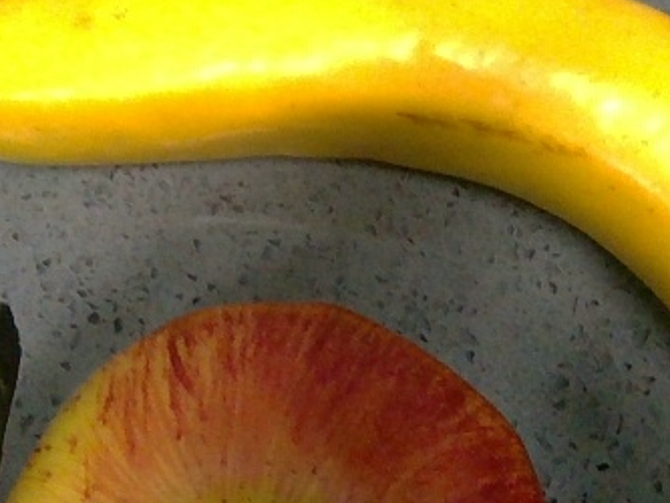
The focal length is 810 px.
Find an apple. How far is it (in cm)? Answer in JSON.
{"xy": [288, 481], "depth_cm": 8.3}
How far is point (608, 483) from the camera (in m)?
0.135
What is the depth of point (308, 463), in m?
0.084
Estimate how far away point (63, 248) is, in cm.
16.3
